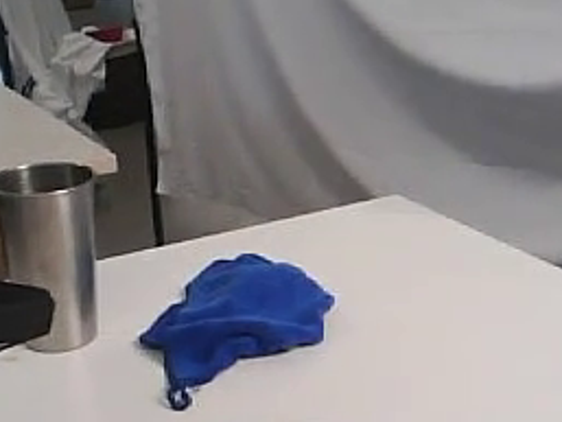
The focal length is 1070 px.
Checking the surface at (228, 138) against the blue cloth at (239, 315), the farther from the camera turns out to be the surface at (228, 138).
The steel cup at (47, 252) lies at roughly 0.85 metres from the camera.
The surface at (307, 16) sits 2.03 metres from the camera.
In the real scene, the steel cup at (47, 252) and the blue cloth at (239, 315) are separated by 0.16 metres, point to point.
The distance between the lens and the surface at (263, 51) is 2.19 metres.
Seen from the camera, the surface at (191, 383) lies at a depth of 0.83 metres.
